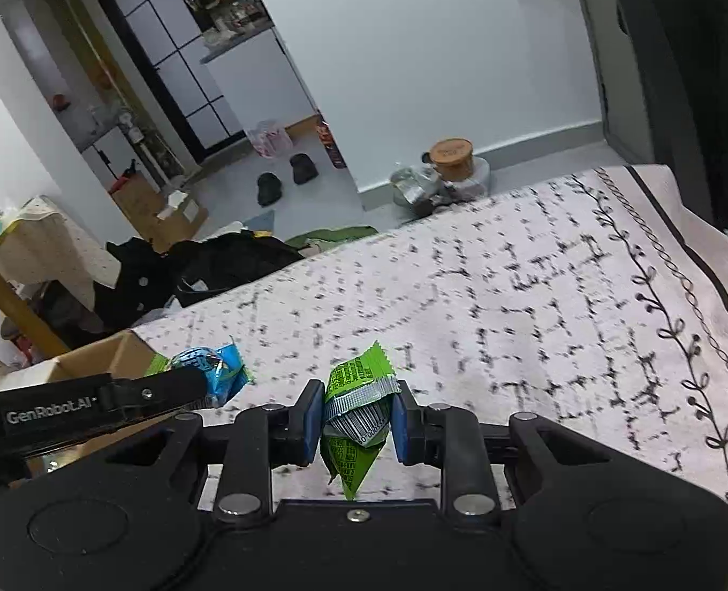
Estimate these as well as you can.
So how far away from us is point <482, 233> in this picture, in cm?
33.7 centimeters
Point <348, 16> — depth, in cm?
96.9 centimeters
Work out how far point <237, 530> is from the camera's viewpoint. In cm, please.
5.1 centimeters
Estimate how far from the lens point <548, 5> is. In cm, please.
88.6 centimeters
